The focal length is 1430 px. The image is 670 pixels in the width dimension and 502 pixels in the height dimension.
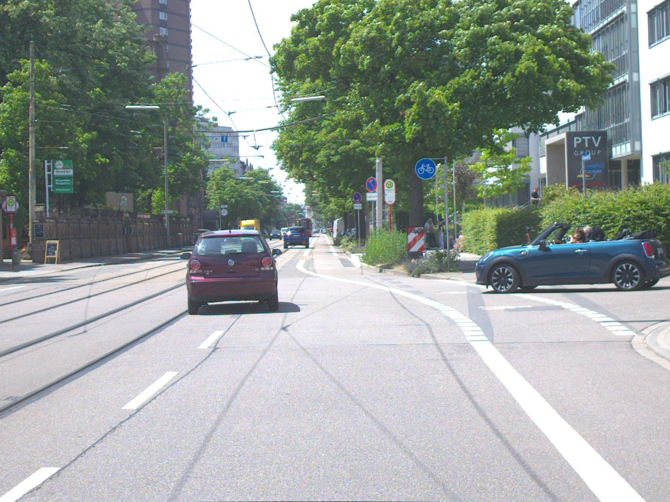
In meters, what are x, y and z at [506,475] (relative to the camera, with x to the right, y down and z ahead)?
(1.09, 1.41, 9.14)

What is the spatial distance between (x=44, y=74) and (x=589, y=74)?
3915 centimetres

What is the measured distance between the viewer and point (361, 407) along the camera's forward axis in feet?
41.2

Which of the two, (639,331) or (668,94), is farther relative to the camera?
(668,94)

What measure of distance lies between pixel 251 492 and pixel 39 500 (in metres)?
1.23

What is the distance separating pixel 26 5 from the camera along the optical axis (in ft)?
256

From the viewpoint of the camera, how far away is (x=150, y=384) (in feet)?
47.3

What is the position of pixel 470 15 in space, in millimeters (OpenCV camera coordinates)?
(4119, -7126, 43783)

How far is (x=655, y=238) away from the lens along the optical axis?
27.8 m

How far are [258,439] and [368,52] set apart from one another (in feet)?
107

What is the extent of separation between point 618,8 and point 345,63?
2210 centimetres

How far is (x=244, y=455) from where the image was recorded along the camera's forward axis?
9.91 metres

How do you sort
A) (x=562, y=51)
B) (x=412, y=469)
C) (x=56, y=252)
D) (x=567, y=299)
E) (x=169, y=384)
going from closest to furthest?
1. (x=412, y=469)
2. (x=169, y=384)
3. (x=567, y=299)
4. (x=562, y=51)
5. (x=56, y=252)

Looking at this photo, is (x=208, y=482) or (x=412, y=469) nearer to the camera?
(x=208, y=482)

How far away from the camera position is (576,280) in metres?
28.4

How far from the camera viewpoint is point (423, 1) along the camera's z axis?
42.0 meters

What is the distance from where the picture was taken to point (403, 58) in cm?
4301

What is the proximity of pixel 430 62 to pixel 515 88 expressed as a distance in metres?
2.92

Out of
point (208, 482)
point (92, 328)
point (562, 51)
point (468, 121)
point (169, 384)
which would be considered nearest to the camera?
point (208, 482)

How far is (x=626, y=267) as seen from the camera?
28.0m

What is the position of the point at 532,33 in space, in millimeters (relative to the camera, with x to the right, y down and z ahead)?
(5901, -6464, 42920)

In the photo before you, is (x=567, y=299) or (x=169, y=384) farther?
(x=567, y=299)

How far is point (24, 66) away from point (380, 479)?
73528 mm
